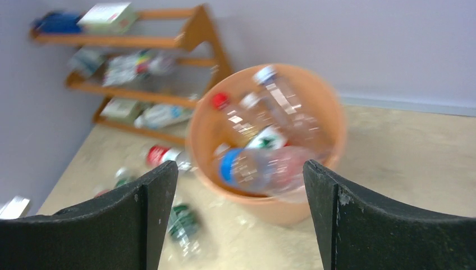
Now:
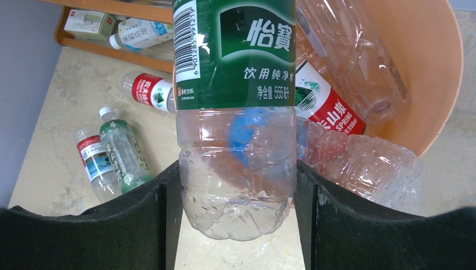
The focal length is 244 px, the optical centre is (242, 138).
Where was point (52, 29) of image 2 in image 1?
[91, 113]
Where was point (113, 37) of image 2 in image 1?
[140, 118]
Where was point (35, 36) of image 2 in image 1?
[78, 116]
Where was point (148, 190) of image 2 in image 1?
on the gripper
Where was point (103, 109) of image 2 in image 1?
[119, 171]
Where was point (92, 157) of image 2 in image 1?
hidden
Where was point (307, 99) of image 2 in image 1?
[269, 146]
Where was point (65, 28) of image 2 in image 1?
[102, 112]
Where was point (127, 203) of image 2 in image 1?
on the gripper
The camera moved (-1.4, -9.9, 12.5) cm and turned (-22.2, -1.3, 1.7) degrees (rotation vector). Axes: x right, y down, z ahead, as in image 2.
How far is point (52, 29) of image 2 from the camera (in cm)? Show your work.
Same point in image 1: (91, 113)
Lens distortion: small
Without the rotation = (91, 113) rotated by (22.2, 1.3, -1.7) degrees = (79, 14)
Disparity in x = 79 - 52 = 27 px
Pixels from centre = 79 - 242 = -163 px
Depth = (focal length * move right - pixels from centre * move ahead) / disparity = (244 * (-1.4) - (-163) * 12.5) / 27 = (-341.6 - (-2037.5)) / 27 = 1695.9 / 27 = 62.8 cm
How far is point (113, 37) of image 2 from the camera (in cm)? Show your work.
Same point in image 1: (140, 118)
Lens distortion: small
Without the rotation = (140, 118) rotated by (22.2, 1.3, -1.7) degrees = (133, 19)
Disparity in x = 133 - 113 = 20 px
Pixels from centre = 133 - 242 = -109 px
Depth = (focal length * move right - pixels from centre * move ahead) / disparity = (244 * (-1.4) - (-109) * 12.5) / 20 = (-341.6 - (-1362.5)) / 20 = 1020.9 / 20 = 51.0 cm
